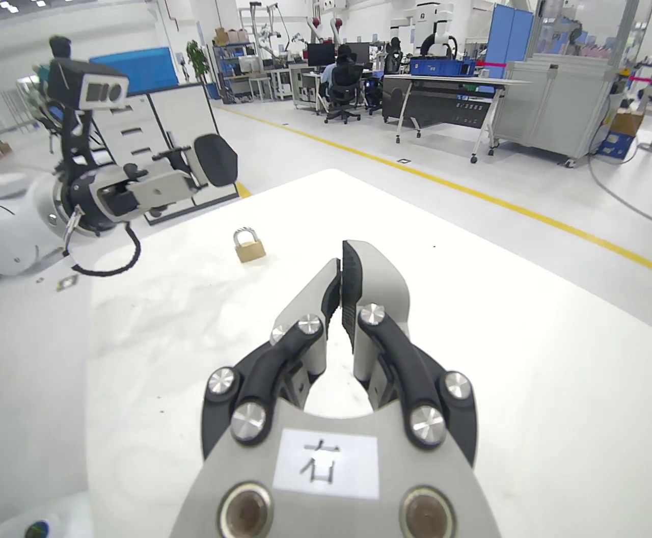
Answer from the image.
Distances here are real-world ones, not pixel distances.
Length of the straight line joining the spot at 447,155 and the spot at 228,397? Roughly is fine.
282 cm.
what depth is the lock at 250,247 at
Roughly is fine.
41 cm.
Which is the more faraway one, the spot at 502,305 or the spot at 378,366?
The spot at 502,305.
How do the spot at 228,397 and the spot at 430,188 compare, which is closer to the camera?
The spot at 228,397.
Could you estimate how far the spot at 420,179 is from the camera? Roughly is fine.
211 cm.
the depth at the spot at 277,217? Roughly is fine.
51 cm.
